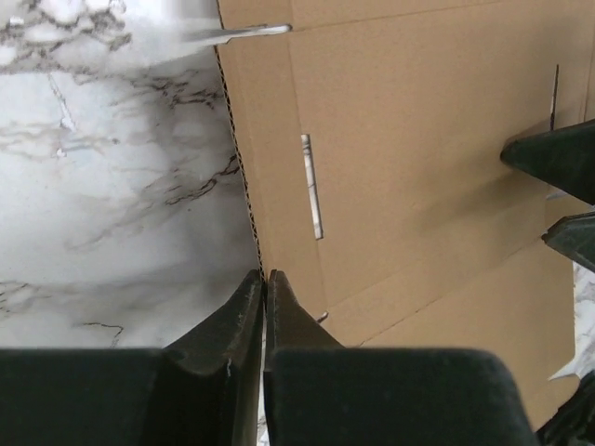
Question: State the distance between the gripper fingertips and the cardboard at pixel 409,83. [millimetres] No need to be exact. Reply in plain English.
Answer: Estimated at 121 millimeters.

